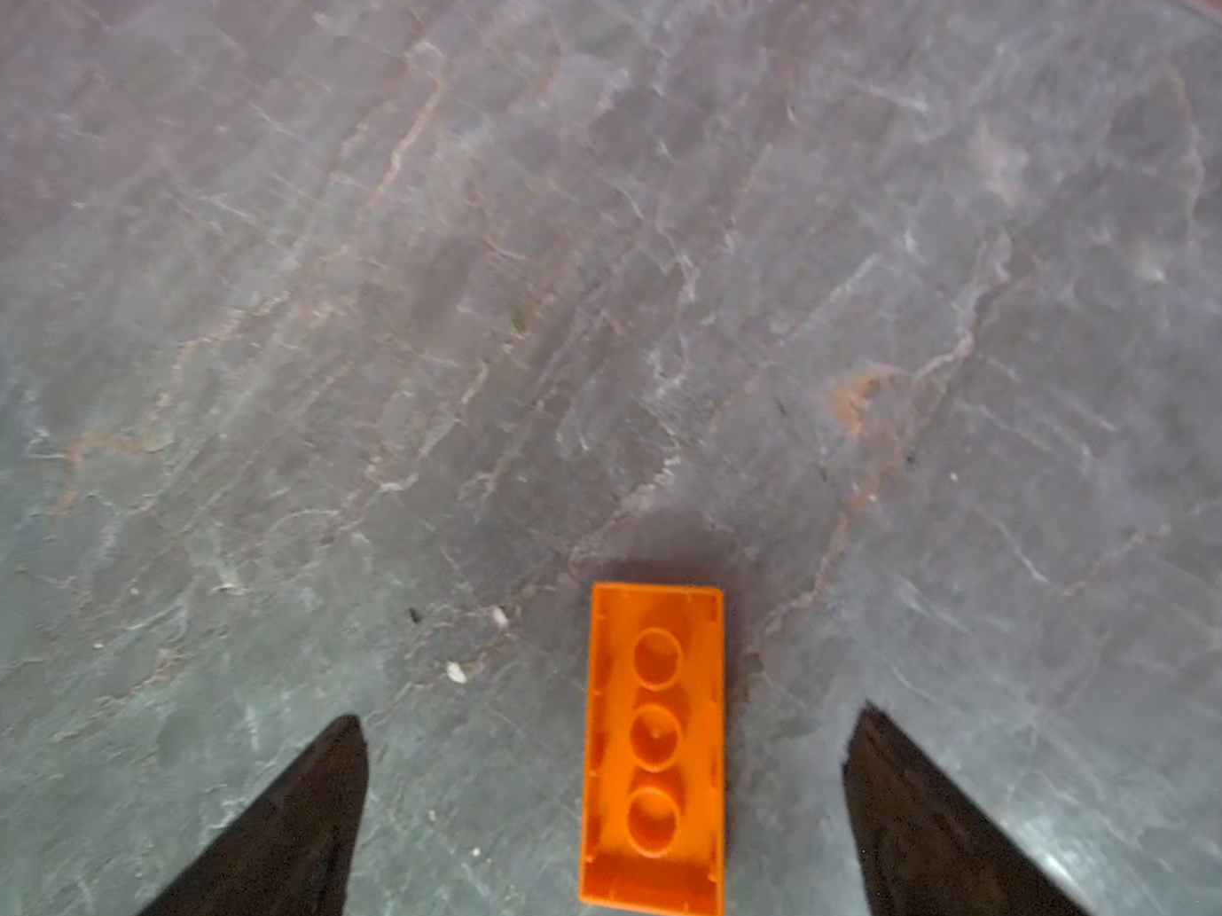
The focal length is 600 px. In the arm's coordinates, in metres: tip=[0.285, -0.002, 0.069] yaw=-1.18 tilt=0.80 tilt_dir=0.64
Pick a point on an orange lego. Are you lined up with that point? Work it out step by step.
Orange lego: pixel (654, 685)
Spot straight below the gripper: (646, 704)
Offset right in the picture ≈ 0.003 m
Offset up in the picture ≈ 0.004 m
Picture right, in the arm's axes = (cos(yaw), sin(yaw)) = (cos(-1.18), sin(-1.18)) = (0.381, -0.925)
Picture up, in the arm's axes = (-sin(yaw), cos(yaw)) = (0.925, 0.381)
Move = offset right · picture right + offset up · picture up = 0.003 · (0.381, -0.925) + 0.004 · (0.925, 0.381) = (0.005, -0.001) m
New position = tip + move = (0.285, -0.002) + (0.005, -0.001) = (0.290, -0.003) m
Distance to move = √(0.005² + (-0.001)²) = 0.005 m
Lined up (within 0.02 m)? 0.005 < 0.02, so yes
